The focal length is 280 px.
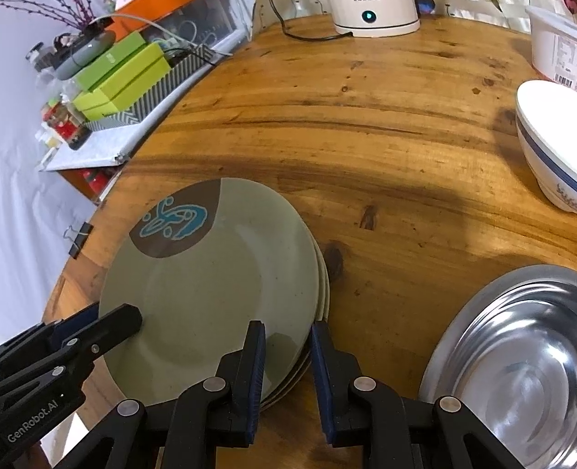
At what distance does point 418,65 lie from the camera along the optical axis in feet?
0.863

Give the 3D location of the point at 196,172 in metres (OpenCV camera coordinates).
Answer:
(-0.093, -0.063, 0.270)

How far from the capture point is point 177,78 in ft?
1.488

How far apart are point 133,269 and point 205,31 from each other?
2.065 ft

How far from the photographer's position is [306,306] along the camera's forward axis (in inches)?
4.87

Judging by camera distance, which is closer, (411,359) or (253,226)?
(411,359)

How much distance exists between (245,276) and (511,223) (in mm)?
173

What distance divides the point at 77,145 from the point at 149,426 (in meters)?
0.738

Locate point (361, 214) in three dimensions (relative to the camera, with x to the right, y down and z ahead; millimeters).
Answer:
(48, -14, 183)

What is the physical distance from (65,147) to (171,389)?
0.889m

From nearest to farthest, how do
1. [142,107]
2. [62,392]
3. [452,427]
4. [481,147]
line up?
[452,427] < [62,392] < [481,147] < [142,107]

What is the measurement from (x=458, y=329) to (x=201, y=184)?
170 mm

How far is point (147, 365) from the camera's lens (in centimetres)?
13.7

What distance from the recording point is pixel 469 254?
0.144 m

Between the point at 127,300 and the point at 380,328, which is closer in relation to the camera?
the point at 380,328

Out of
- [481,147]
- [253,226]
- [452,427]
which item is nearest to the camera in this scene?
[452,427]

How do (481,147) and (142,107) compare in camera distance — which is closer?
(481,147)

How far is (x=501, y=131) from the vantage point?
181 millimetres

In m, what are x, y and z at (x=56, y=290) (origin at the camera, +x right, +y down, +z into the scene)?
(-0.305, 0.067, 0.272)

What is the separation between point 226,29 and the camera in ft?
1.878

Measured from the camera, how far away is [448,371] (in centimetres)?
9.0

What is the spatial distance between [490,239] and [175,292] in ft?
0.655

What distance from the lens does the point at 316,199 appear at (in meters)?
0.201
